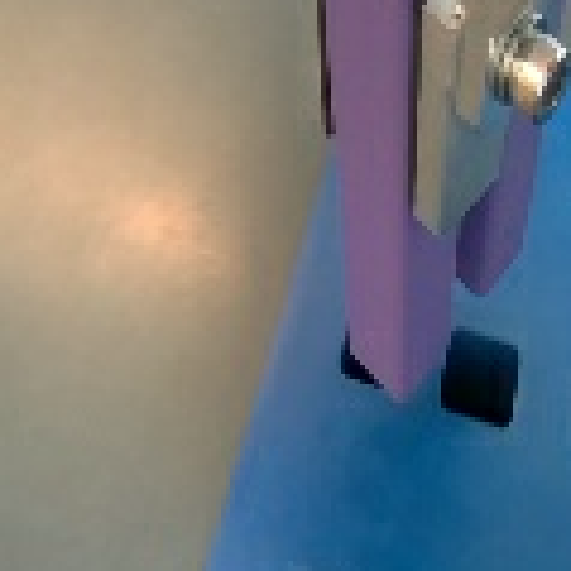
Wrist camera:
Query: Which of pixel <525, 271> and pixel <391, 338> is the camera farther from?
Result: pixel <525, 271>
Query: In this picture, how far from the camera is pixel <463, 98>? Give it in inches.
Result: 4.6
Query: Distance of pixel <477, 530> from the lens? Give it in inches.
Result: 8.4
Query: How far away from the viewer does pixel <290, 179> sit? Give it in inches.
Result: 13.2
Query: what depth is pixel <477, 275> at
Give it in inches.
Result: 7.9
Query: Camera-to-pixel <563, 285> range? Give it in inches.
Result: 9.6
